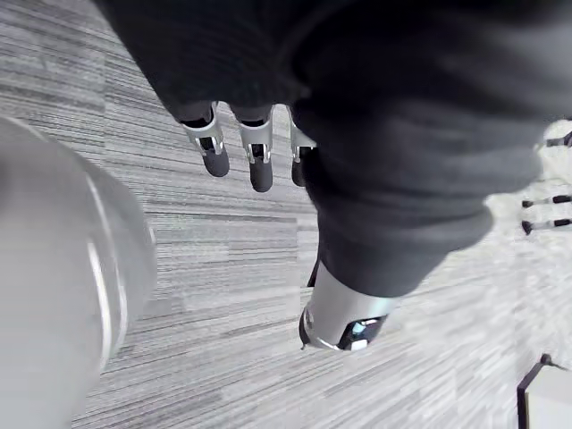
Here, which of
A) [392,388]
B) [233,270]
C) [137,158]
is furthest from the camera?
[392,388]

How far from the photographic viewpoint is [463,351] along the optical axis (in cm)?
128.0

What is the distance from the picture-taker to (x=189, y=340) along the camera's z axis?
536mm

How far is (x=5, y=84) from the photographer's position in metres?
0.382

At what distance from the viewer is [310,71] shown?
0.066m

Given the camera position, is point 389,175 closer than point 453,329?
Yes

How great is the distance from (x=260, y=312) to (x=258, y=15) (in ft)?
2.080

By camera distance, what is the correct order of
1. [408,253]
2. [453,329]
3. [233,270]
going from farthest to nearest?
[453,329] > [233,270] > [408,253]

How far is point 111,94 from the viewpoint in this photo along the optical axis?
0.460m

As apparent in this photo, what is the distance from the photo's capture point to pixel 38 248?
0.495ft

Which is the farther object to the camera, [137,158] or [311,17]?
[137,158]

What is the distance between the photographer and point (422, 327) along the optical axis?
105.9 centimetres

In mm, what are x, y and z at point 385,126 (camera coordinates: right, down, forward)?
(21, -22, 62)

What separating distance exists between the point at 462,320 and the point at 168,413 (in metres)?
1.303

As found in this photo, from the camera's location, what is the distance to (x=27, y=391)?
0.142 metres

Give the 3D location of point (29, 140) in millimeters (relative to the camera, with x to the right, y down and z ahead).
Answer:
(-167, -52, 171)

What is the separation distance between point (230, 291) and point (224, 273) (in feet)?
0.144

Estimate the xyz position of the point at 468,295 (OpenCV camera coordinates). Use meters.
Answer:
(0.873, 0.359, 1.346)

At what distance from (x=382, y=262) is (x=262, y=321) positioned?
60.0 cm

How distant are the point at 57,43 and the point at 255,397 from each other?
768 millimetres

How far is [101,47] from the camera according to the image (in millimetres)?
453

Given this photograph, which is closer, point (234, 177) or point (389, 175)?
point (389, 175)

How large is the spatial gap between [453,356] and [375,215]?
146.3cm
